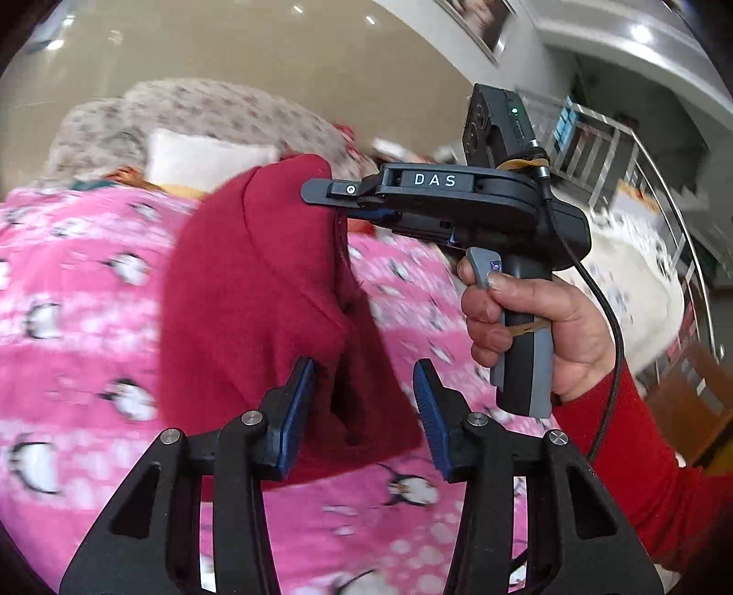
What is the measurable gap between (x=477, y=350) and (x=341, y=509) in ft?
0.509

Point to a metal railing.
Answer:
(609, 155)

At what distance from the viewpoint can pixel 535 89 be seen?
1572 mm

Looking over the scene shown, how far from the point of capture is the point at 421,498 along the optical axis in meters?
0.199

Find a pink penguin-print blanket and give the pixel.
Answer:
[82, 320]

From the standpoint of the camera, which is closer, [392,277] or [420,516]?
[420,516]

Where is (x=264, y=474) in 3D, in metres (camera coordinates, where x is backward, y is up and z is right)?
(-0.064, -0.048, -0.027)

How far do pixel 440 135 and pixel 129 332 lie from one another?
197.1 cm

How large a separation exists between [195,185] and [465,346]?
750 mm

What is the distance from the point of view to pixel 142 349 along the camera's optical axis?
198 millimetres

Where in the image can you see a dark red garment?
(257, 293)

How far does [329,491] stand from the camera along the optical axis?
0.182 meters

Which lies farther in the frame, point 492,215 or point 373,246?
point 373,246

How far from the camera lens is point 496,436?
6.3 centimetres

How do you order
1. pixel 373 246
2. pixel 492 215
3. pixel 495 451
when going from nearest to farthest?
pixel 495 451, pixel 492 215, pixel 373 246

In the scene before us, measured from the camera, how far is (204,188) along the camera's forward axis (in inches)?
24.57

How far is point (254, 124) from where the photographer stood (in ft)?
2.481

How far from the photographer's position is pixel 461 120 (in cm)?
163.6

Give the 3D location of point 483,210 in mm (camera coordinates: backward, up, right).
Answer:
(-119, 42, 56)

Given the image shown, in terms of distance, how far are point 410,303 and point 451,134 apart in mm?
1770
